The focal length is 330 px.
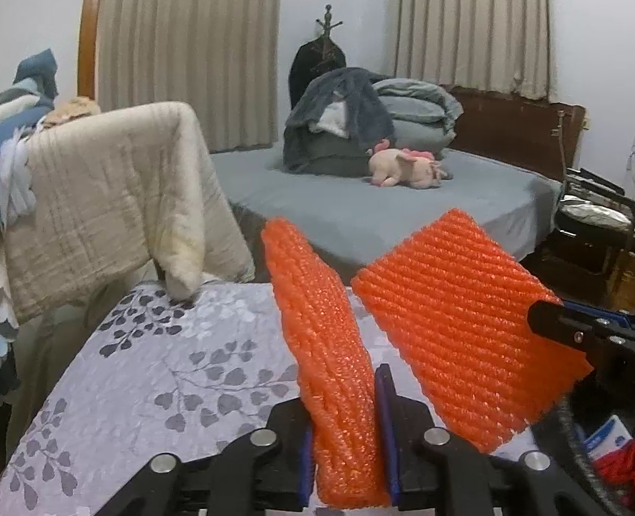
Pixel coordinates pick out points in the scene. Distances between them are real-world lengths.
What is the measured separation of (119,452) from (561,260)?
2.267 m

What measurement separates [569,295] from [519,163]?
1161mm

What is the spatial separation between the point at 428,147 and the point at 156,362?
4.611 ft

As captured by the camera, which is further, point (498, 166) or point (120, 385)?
point (498, 166)

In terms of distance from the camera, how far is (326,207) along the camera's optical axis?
996 millimetres

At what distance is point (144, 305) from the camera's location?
472 mm

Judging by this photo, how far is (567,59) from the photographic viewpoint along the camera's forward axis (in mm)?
1532

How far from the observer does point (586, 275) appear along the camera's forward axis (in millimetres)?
1502

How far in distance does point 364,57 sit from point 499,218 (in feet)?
8.519

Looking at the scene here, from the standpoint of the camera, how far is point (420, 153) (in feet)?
4.160

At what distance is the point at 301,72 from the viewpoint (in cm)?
258.5

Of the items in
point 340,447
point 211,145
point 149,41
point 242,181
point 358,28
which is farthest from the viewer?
point 358,28

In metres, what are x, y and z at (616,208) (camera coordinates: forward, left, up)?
(1.088, -1.418, 0.284)

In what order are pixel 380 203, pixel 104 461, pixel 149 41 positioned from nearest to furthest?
pixel 104 461 → pixel 380 203 → pixel 149 41

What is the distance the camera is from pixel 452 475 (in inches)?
2.23

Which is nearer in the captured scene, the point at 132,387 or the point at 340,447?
the point at 340,447

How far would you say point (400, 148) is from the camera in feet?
4.631

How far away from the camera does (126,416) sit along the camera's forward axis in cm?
28.5

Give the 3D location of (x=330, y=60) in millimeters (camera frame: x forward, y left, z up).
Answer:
(2552, -77, 1756)

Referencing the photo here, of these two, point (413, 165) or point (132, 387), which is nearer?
point (132, 387)

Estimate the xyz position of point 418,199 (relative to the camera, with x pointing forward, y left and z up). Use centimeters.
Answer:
(112.9, -35.4, 21.4)

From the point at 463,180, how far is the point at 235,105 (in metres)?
1.880

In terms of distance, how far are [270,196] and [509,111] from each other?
202.1 centimetres
